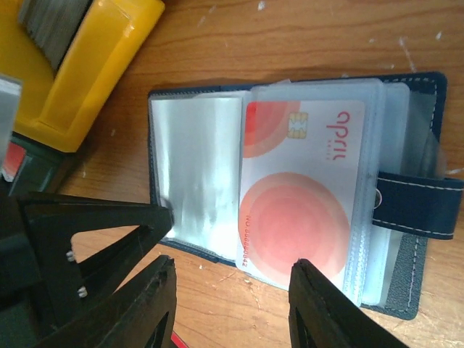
Question: how far do I still have to push forward to be even with the card holder located at x=417, y=206
Measure in cm.
Answer: Approx. 1.8 centimetres.

Question: what's the side-to-side gap from the fingers to the card holder located at x=417, y=206
Measure in cm.
Answer: Right by 6.7 centimetres.

Question: Would you say the yellow bin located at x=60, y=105 is left or right of the gripper?
Answer: Left.

